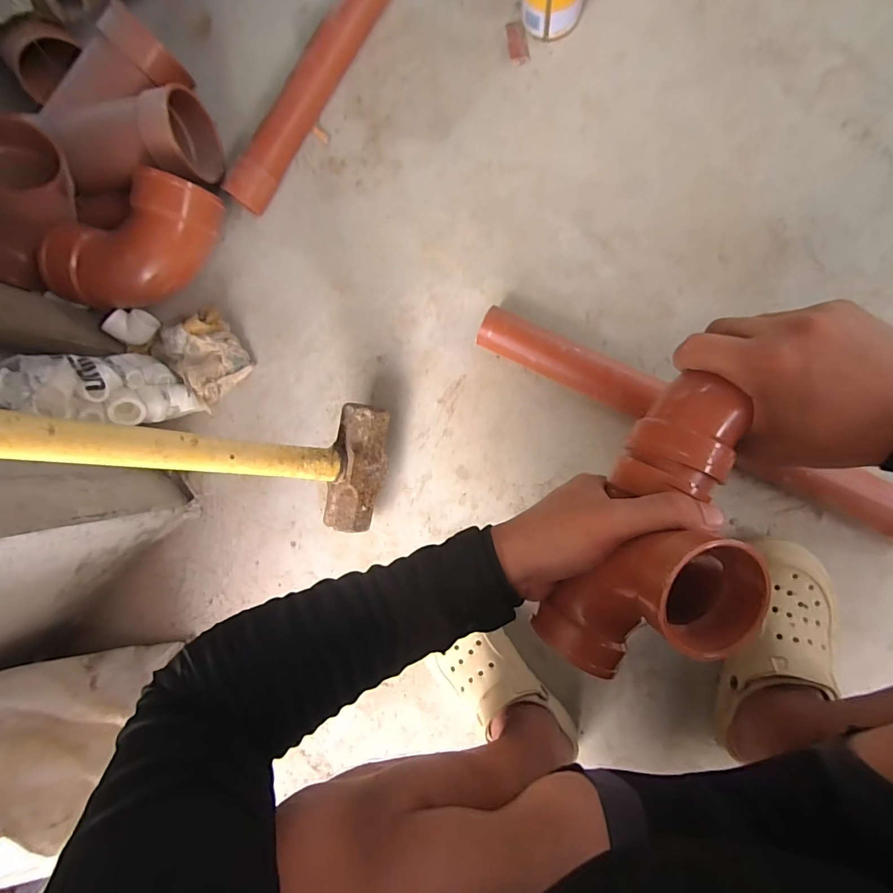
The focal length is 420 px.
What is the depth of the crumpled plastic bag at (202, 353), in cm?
65.1
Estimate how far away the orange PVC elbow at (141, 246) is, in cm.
63.0
